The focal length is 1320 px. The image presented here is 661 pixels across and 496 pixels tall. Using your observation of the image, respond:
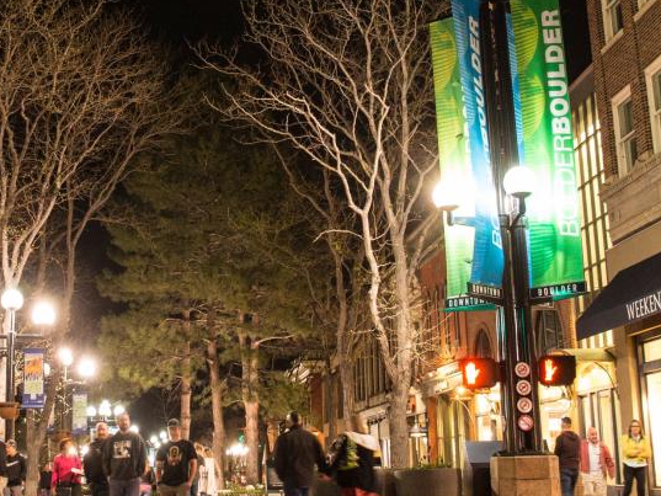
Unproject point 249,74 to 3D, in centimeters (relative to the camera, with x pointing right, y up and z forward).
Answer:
(-174, 373, 2831)

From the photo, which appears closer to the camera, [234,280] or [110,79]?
[110,79]

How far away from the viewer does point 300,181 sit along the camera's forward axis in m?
49.2

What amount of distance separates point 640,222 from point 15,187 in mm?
14913

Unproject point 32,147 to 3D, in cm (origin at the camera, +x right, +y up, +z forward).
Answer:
(-802, 269, 3508)

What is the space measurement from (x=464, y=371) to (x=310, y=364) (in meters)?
41.4

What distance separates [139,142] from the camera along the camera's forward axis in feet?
121

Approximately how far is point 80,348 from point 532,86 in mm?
41398

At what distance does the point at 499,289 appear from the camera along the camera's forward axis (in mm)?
20578

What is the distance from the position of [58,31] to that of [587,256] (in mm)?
17299

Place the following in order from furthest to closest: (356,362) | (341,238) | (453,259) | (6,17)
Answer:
(356,362)
(341,238)
(6,17)
(453,259)

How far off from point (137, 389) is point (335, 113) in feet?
107

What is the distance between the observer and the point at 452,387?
5542 cm

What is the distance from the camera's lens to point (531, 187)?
777 inches

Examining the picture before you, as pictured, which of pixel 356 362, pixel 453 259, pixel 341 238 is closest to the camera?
pixel 453 259

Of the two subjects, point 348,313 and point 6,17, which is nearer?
point 6,17

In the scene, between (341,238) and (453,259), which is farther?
(341,238)

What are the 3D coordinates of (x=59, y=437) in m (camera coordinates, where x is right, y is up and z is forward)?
(-10.10, -7.06, 49.47)

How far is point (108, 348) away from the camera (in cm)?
5223

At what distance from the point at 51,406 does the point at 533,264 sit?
74.4 feet

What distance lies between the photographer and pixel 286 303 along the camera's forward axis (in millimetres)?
48731

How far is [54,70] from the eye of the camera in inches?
1256

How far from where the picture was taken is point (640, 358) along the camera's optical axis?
29.9 m
